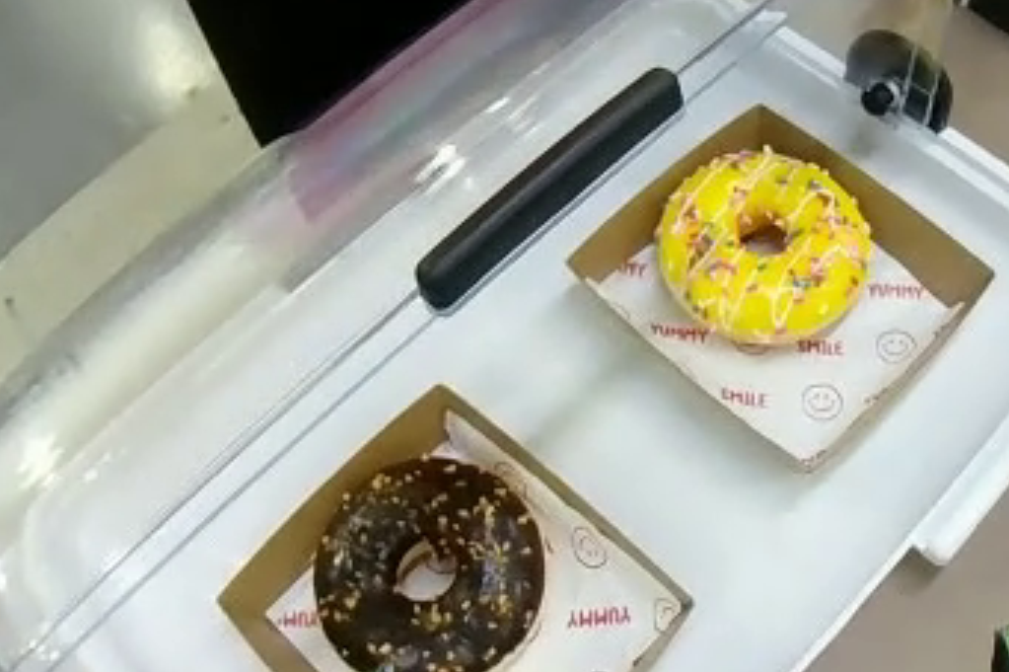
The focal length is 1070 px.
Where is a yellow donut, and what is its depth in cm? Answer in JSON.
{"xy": [764, 244], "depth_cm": 48.3}
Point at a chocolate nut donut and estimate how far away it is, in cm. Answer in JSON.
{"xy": [454, 510], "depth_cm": 40.4}
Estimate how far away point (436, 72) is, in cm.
33.0
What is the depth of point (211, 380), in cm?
27.4
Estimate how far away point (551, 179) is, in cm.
27.9
